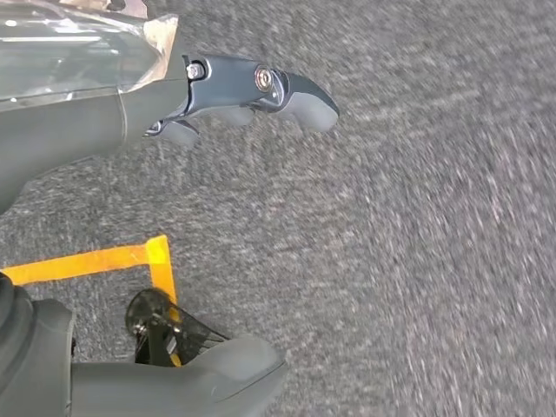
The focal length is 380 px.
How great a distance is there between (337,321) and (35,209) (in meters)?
0.60

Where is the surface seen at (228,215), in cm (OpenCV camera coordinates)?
(-8.7, 1.1, 65.3)

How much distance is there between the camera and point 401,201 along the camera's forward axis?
619mm

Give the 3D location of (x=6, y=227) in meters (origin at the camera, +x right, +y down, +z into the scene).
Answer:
(-0.543, 0.037, 0.702)

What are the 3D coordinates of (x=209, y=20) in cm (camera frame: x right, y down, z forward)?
(-12.3, -33.8, 66.6)

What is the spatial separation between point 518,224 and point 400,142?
0.21m

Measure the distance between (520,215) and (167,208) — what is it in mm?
570

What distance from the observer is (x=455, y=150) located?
612 millimetres

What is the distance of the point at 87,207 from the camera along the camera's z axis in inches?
26.92

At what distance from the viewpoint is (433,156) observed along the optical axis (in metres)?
0.61

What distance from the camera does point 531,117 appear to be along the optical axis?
60.0 cm

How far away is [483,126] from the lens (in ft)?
2.00

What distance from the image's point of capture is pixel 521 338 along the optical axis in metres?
0.59

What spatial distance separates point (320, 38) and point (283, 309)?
461mm

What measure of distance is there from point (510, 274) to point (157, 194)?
58.8cm

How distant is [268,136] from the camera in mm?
649

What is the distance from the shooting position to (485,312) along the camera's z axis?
1.971 ft

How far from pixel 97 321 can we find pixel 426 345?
22.57 inches
